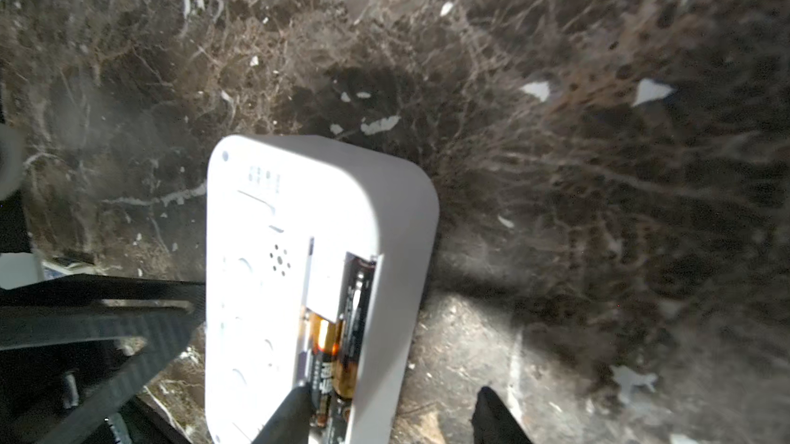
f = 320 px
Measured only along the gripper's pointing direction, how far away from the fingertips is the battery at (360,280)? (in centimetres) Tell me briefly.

About 1.0cm along the axis.

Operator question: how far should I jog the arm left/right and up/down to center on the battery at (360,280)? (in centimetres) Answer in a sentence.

0.9cm left and 3.3cm up should do it.

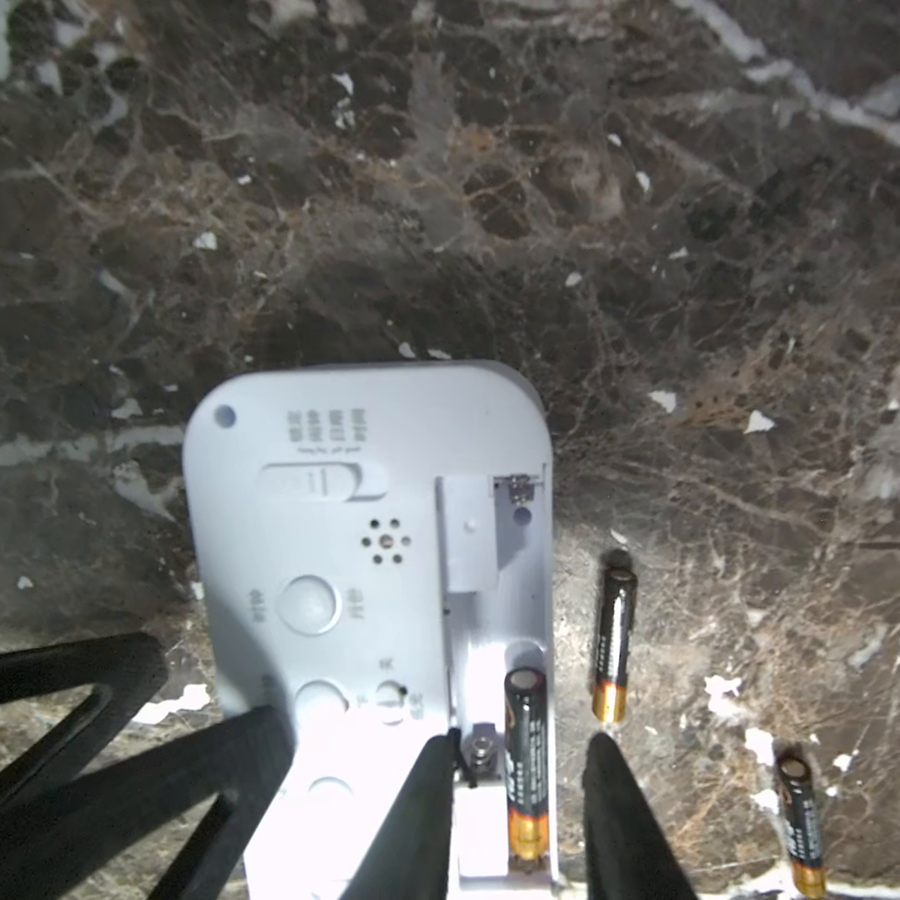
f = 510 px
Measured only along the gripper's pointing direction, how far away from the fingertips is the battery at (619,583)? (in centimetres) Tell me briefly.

About 5.5cm along the axis.

